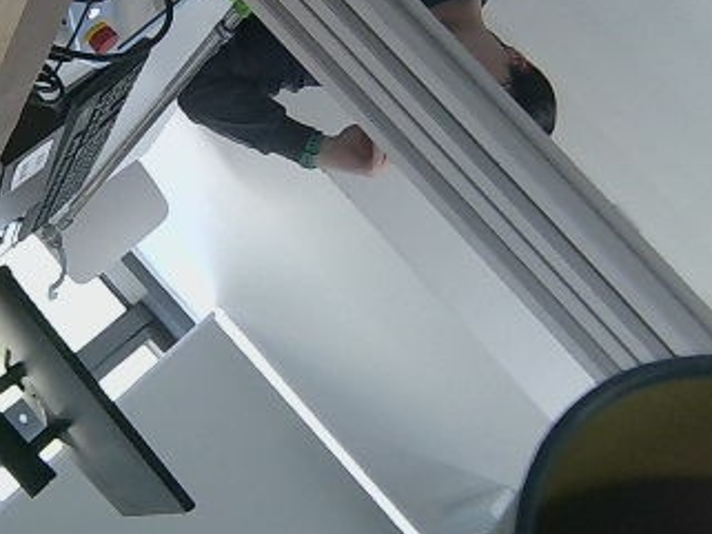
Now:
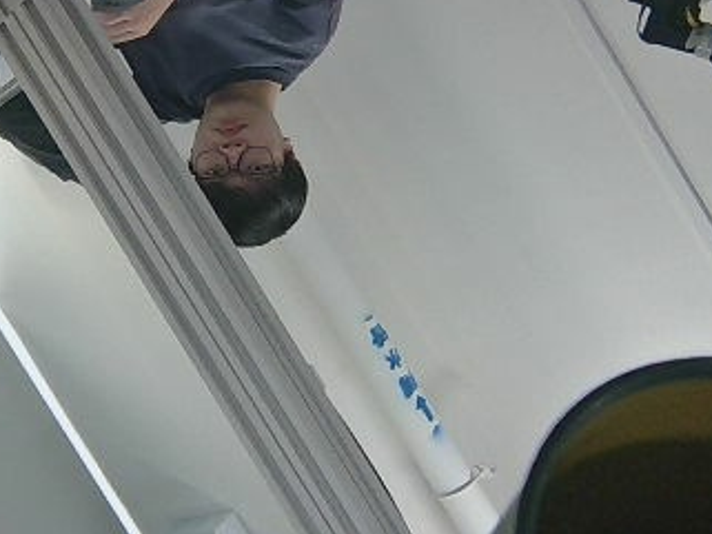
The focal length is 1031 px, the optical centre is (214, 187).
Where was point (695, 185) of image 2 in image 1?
out of view
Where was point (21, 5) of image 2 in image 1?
out of view
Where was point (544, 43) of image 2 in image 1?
out of view
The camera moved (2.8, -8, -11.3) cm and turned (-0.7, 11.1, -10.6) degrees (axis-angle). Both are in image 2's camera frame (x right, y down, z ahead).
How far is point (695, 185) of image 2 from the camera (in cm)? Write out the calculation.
Same point in image 1: out of view, so can't triangulate
Depth ≈ 239.7 cm
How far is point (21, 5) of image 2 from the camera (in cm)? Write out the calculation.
Same point in image 1: out of view, so can't triangulate
Depth ≈ 61.0 cm
